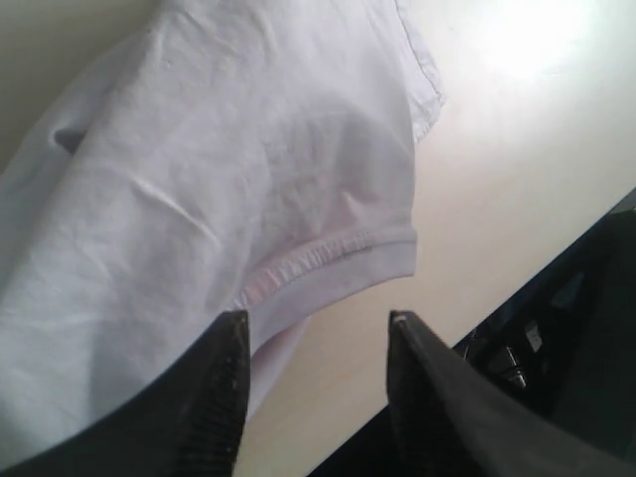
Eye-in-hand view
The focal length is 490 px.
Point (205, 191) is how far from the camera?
17.8 cm

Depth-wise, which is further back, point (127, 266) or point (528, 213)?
point (528, 213)

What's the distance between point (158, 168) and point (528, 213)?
32.0 cm

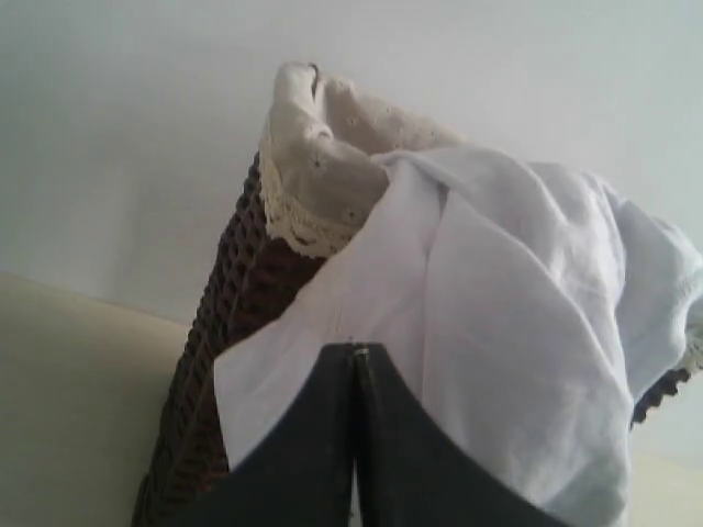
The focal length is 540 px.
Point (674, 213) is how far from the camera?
63.2 cm

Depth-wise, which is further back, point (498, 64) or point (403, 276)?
point (498, 64)

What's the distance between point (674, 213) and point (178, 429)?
58.1 cm

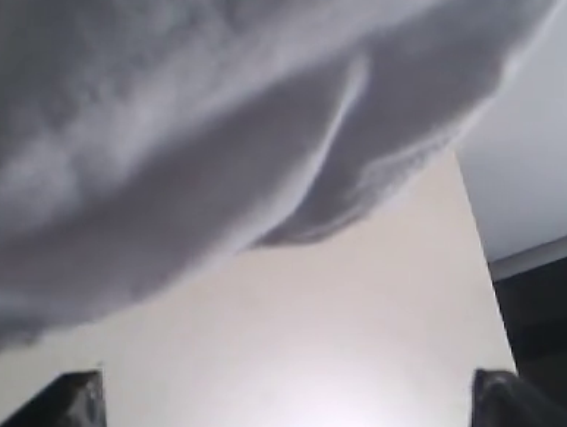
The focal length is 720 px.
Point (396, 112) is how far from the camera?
11.8 cm

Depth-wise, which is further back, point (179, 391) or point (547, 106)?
point (547, 106)

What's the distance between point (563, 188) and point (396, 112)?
110.9 cm

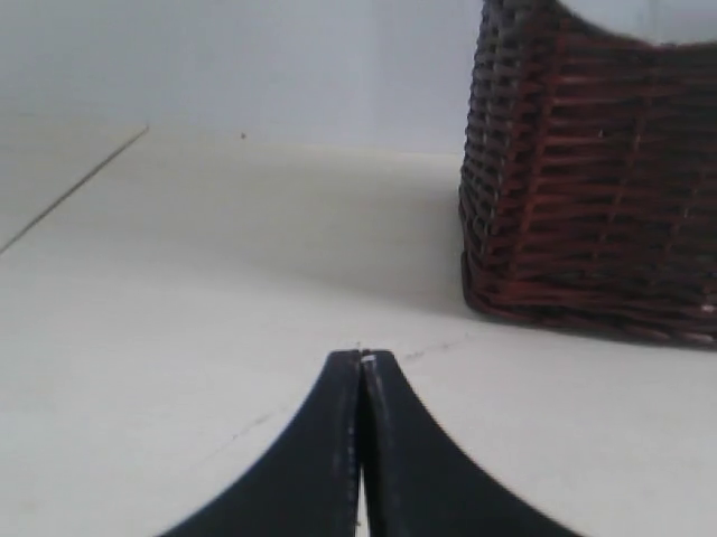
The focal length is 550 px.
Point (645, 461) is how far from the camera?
32.0 cm

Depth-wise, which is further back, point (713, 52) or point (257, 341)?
point (257, 341)

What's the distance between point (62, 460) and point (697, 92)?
40.9 cm

